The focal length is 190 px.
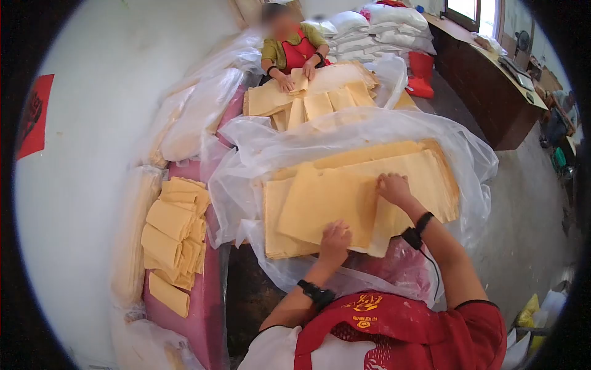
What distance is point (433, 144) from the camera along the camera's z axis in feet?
2.020

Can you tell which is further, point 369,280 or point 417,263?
point 417,263

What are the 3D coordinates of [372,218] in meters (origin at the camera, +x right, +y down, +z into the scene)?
(0.220, 0.096, 0.555)

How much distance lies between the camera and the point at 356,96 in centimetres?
83.8

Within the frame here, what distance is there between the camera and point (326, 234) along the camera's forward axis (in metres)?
0.513

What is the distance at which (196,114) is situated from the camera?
913 millimetres

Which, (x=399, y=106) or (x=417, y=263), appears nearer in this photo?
(x=417, y=263)

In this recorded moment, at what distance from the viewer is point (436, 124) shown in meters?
0.604

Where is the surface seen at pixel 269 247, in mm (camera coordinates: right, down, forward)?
(-109, 200, 607)

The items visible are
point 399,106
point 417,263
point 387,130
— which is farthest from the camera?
point 399,106

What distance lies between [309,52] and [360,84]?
0.499 meters

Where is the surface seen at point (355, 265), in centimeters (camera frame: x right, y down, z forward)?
(17.2, 25.0, 55.6)

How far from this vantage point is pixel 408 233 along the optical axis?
1.489ft

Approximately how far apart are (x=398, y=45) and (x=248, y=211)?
2.227 meters

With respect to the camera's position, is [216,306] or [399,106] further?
[399,106]

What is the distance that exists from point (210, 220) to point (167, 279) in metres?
0.315

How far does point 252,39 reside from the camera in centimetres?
128.9

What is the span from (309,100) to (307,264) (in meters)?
0.733

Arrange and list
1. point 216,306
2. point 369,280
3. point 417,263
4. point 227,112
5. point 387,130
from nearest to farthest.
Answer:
1. point 369,280
2. point 417,263
3. point 216,306
4. point 387,130
5. point 227,112

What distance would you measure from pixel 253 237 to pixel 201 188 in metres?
0.322

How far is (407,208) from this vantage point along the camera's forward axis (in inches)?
17.58

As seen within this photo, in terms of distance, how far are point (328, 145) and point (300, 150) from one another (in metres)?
0.111

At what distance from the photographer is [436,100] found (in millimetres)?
1545
